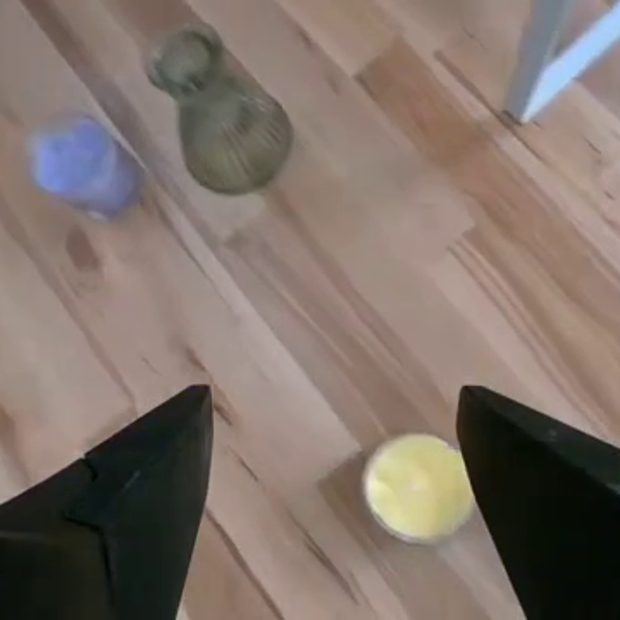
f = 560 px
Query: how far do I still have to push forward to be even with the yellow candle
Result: About 0.119 m.
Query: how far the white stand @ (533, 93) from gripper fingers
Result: About 0.246 m.
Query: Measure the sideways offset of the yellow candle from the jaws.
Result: Right: 0.047 m.
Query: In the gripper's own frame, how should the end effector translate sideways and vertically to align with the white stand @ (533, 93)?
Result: Right: 0.111 m, up: 0.061 m.
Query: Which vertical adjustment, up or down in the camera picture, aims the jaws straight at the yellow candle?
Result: Down.
